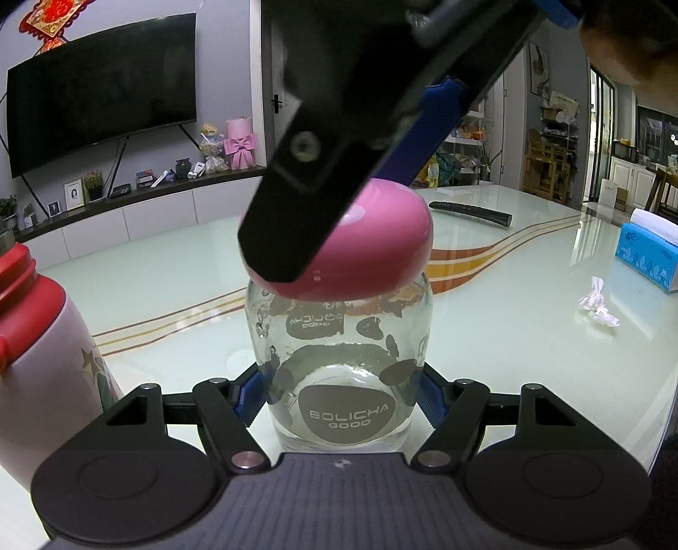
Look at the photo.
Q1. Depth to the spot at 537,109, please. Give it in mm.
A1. 2893 millimetres

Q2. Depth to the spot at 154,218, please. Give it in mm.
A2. 1355 millimetres

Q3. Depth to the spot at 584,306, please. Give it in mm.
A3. 273 millimetres

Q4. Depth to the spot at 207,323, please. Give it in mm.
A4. 265 millimetres

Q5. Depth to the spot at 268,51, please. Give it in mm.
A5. 2170 millimetres

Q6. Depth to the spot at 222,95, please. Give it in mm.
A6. 1530 millimetres

